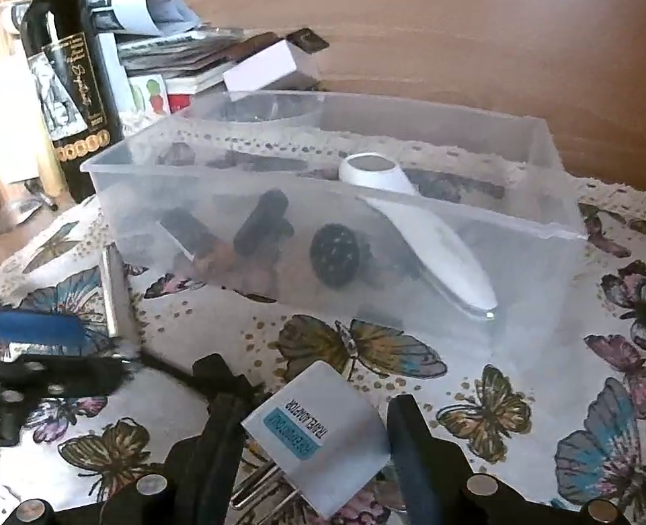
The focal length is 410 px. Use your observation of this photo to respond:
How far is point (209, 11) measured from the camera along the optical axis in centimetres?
39.6

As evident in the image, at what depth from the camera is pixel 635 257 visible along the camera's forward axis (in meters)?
0.236

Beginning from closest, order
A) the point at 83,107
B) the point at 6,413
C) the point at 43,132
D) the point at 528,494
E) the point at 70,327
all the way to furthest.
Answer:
the point at 6,413
the point at 528,494
the point at 70,327
the point at 83,107
the point at 43,132

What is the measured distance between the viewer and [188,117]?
0.961 feet

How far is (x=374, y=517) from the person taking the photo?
0.123 m

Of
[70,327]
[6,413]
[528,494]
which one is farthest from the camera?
[70,327]

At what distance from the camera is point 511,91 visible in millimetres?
352

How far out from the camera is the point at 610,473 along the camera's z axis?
0.123 m

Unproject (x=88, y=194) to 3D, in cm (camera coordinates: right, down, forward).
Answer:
(-22.4, -7.0, 35.1)

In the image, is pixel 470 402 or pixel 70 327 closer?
pixel 470 402

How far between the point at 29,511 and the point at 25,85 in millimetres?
458

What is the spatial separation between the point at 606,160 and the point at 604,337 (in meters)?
0.263

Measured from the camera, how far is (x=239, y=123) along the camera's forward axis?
35.1 cm

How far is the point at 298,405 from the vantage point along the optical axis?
0.333ft

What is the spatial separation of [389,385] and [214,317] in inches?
3.79

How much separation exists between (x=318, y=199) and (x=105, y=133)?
27.7cm

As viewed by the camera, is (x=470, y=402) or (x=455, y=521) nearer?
(x=455, y=521)

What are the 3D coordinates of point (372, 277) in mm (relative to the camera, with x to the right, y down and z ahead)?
(22, 6, 180)

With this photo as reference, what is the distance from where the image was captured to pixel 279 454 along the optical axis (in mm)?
93

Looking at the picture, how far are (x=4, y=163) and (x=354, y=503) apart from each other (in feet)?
1.649

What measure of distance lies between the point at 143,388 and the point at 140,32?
34.1 centimetres

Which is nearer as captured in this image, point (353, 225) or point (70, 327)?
point (353, 225)

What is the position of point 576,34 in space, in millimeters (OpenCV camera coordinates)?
(235, -221, 293)
